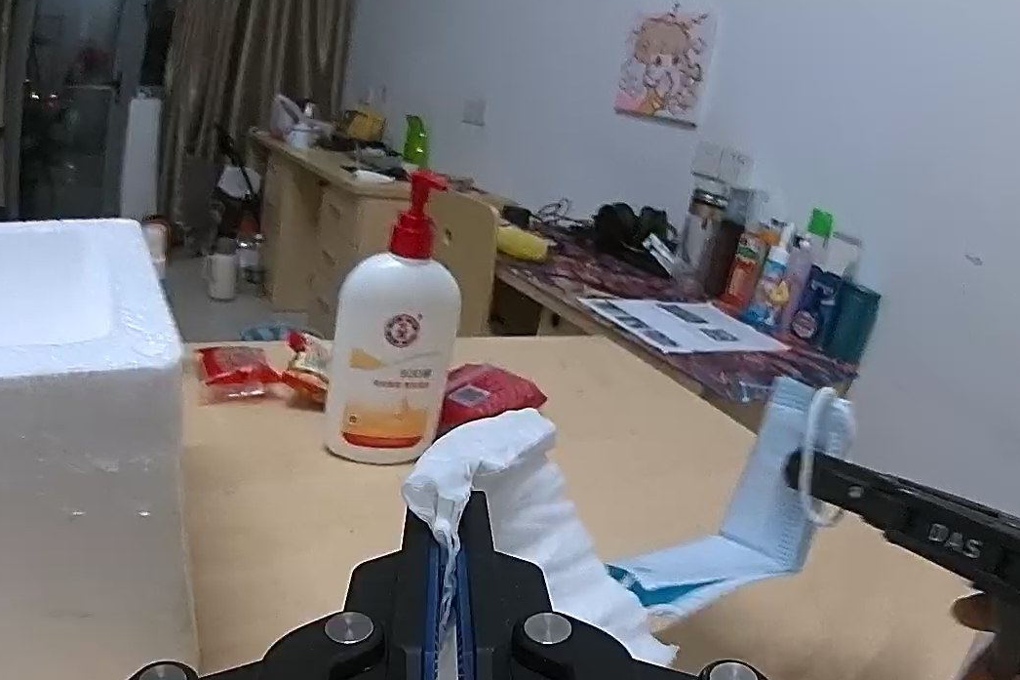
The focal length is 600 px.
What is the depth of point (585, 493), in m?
0.43
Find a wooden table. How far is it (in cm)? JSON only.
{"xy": [264, 514], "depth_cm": 34.1}
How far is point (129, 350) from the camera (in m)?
0.16
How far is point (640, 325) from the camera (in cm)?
86.1
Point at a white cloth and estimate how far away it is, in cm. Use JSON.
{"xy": [537, 485], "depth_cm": 14.8}
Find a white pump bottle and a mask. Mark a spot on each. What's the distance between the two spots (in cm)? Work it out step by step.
White pump bottle: at (391, 368), depth ≈ 38.3 cm
Mask: at (781, 485), depth ≈ 23.3 cm
Offset in the image plane ≈ 19.0 cm
Depth offset = 38.3 − 23.3 = 15.0 cm
Total distance = √(offset in the image plane² + depth offset²) = √(19.0² + 15.0²) = 24.2 cm
